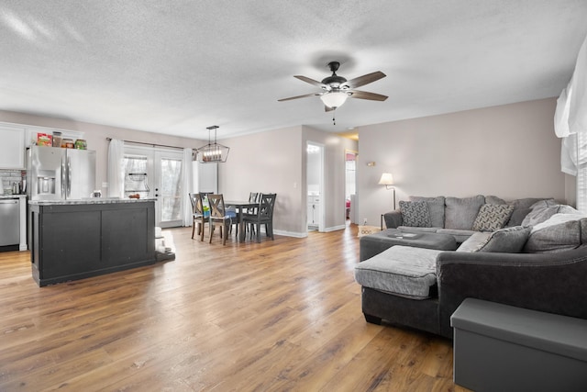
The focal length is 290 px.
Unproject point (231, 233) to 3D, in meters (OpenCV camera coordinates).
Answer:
(-1.42, 0.86, 6.77)

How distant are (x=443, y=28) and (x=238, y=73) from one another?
2193 mm

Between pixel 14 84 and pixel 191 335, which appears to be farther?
pixel 14 84

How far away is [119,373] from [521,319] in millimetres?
2215

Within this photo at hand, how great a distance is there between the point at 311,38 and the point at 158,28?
1.33m

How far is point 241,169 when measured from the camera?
7766 millimetres

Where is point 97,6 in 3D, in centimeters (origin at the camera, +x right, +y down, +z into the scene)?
(-148, -143, 223)

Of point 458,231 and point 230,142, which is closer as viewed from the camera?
point 458,231

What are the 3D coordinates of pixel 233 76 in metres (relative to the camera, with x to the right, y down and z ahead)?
(-0.74, -1.46, 3.62)

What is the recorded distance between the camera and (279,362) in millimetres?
1818

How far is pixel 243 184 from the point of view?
773 centimetres

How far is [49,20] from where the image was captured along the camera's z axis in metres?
2.40

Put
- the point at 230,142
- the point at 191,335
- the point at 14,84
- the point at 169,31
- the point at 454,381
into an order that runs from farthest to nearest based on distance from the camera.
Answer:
the point at 230,142 → the point at 14,84 → the point at 169,31 → the point at 191,335 → the point at 454,381

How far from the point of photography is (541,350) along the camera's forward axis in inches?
53.1

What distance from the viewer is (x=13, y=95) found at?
4.25 metres

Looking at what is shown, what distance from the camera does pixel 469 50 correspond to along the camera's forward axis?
294 centimetres

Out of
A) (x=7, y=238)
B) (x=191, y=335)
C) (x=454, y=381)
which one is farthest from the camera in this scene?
(x=7, y=238)

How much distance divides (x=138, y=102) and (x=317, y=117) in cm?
312

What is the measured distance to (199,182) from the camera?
8.08 m

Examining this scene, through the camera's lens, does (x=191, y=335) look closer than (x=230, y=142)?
Yes

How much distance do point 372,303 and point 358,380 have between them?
0.70 m

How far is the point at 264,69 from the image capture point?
11.1 ft

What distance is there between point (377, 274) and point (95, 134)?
6606 millimetres
